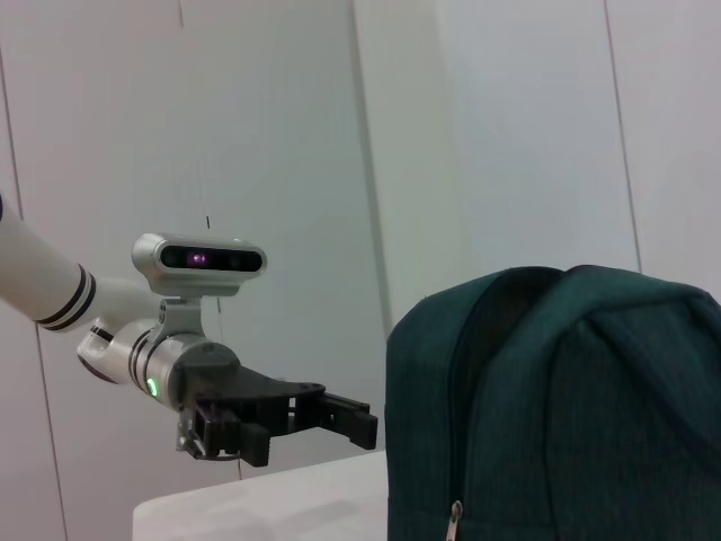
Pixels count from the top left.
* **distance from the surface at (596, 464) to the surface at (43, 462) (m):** 1.23
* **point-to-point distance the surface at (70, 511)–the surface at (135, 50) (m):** 0.91
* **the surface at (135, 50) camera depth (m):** 1.40
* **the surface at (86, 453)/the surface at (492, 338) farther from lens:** surface at (86, 453)
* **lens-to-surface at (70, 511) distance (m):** 1.29
